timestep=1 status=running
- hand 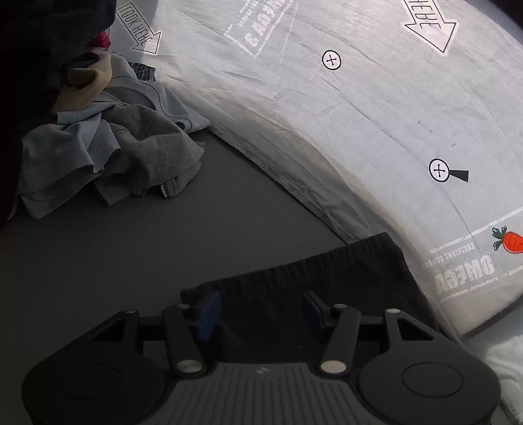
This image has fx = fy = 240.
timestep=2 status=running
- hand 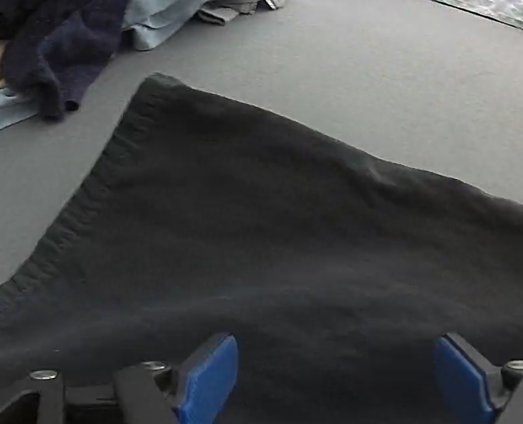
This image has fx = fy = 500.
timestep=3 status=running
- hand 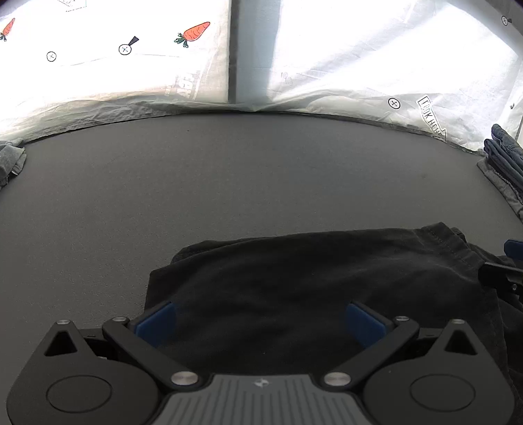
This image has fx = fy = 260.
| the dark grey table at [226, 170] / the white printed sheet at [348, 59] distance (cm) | 32 |
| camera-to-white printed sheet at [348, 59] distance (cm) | 42 |
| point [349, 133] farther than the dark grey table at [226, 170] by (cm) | 11 |
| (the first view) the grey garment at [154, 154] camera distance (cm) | 22 |
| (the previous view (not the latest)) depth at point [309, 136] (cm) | 28 |
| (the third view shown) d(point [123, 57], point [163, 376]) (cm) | 54 |
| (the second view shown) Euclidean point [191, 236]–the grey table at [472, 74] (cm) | 31 |
